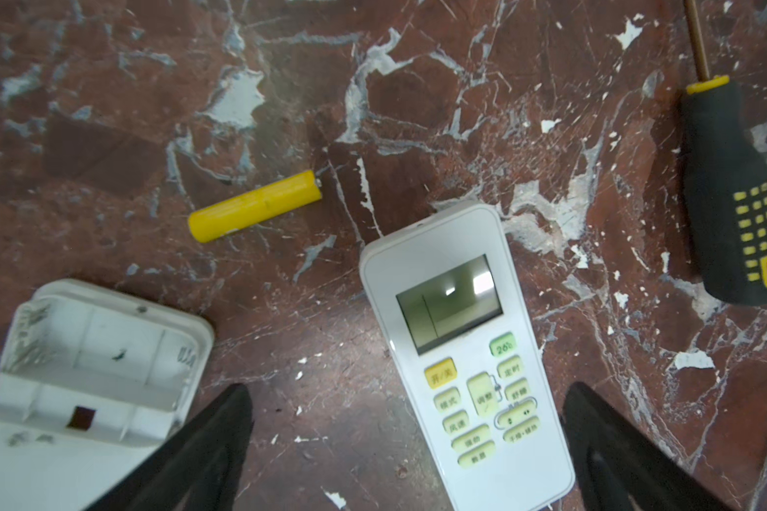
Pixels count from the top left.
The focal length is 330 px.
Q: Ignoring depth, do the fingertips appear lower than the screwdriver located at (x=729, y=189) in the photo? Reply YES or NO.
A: YES.
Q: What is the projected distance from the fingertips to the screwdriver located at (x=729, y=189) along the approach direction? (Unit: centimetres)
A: Approx. 6.3 cm.
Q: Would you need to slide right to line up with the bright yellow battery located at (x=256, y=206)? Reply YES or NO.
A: NO.
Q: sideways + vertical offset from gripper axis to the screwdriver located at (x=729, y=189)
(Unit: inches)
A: 5.3 in to the right and 1.4 in up.
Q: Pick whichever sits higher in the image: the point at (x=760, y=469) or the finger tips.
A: The finger tips.
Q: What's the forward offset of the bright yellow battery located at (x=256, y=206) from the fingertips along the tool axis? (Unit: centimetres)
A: Approx. 4.0 cm.
